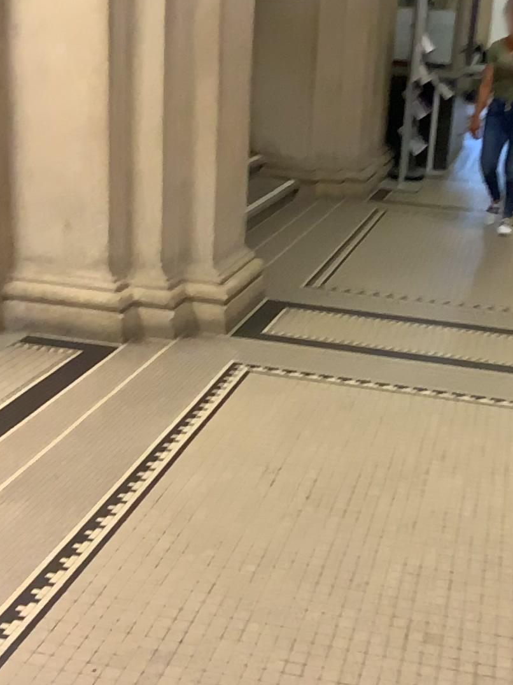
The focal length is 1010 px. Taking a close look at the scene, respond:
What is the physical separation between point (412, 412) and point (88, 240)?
1.66m

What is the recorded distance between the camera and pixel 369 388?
13.6ft

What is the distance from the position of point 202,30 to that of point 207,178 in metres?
0.65

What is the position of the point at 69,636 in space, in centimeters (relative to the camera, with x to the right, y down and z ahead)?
(-44, 69, 242)

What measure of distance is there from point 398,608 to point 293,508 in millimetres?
594

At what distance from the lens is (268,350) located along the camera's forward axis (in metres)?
4.55

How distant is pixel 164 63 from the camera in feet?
14.4

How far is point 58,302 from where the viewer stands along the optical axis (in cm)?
457

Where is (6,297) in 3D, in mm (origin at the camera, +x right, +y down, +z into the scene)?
(-1106, -199, 4598)

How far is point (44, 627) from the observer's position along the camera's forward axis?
245 cm

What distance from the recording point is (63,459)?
335cm

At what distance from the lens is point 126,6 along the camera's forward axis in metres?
4.29

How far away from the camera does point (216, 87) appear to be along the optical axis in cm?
458

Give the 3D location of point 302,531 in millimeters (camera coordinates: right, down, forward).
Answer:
(136, 554, 2976)

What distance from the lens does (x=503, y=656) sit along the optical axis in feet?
7.93
